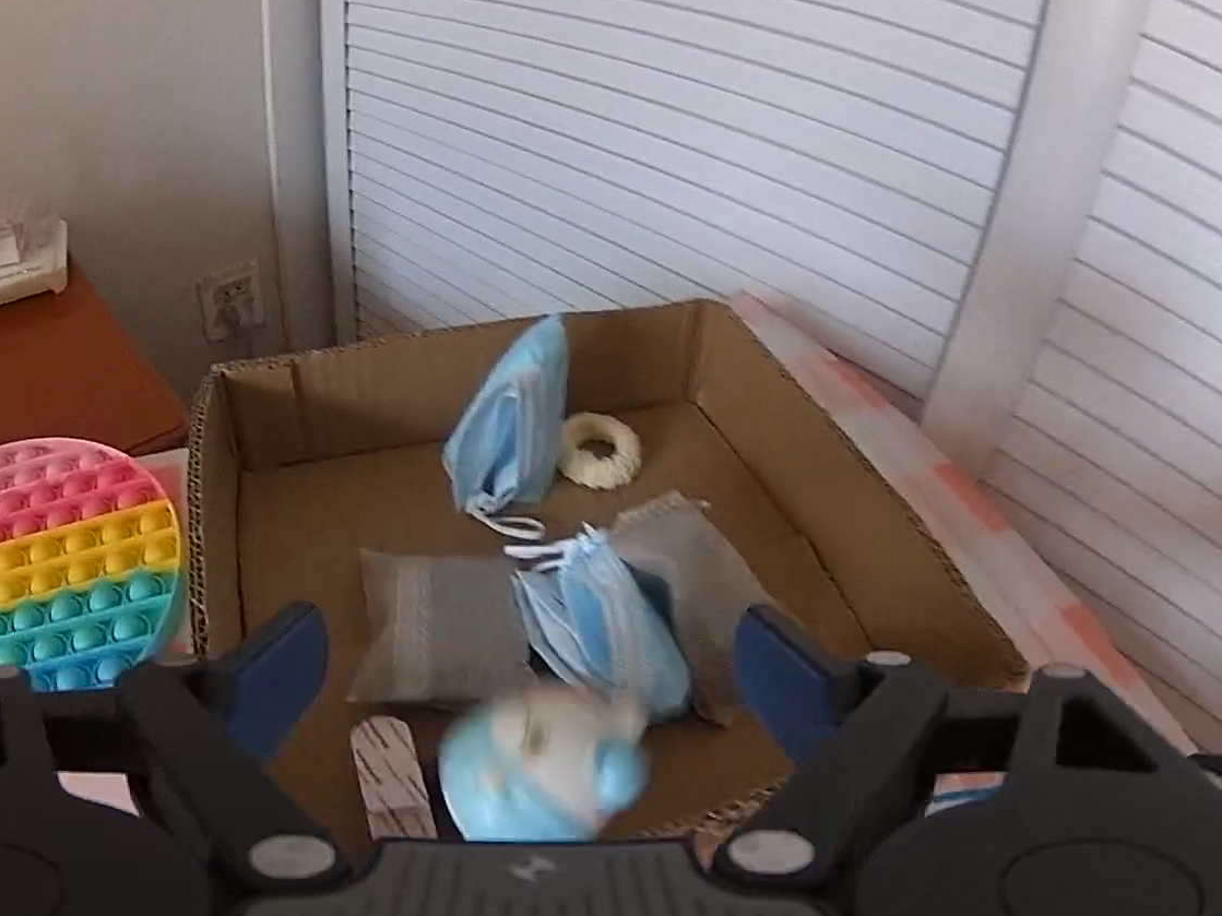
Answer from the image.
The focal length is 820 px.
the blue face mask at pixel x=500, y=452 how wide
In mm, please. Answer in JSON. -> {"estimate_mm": 41}
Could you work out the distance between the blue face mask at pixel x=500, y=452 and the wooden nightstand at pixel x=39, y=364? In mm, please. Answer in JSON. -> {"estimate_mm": 430}
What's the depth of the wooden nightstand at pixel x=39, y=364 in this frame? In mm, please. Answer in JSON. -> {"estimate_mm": 548}
